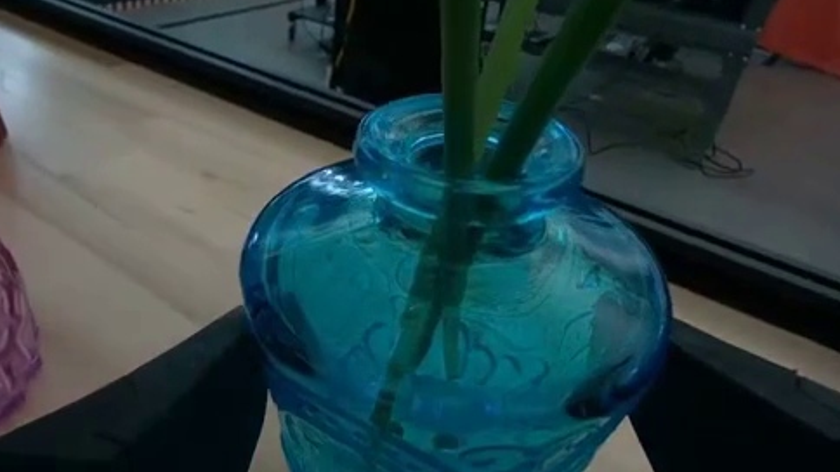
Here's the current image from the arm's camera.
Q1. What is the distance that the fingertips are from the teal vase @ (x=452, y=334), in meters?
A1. 0.035 meters.

